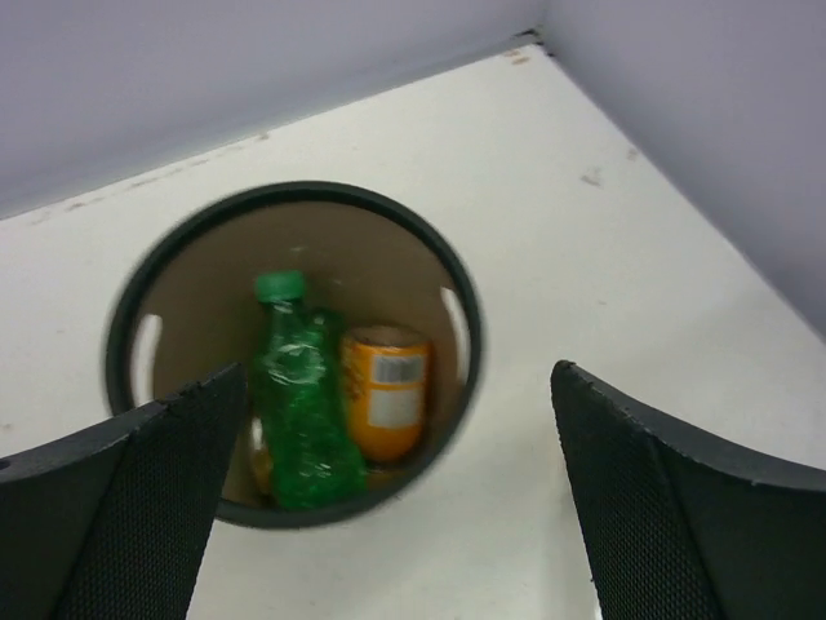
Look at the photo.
Compared with the jaws, the orange bottle at x=385, y=394 is off to the left.
Measured left/right from the fingertips, the green bottle at x=303, y=413 sits 6.3 cm left.
Looking down the gripper's axis, the fingertips are behind the orange bottle at x=385, y=394 by 10.2 cm.
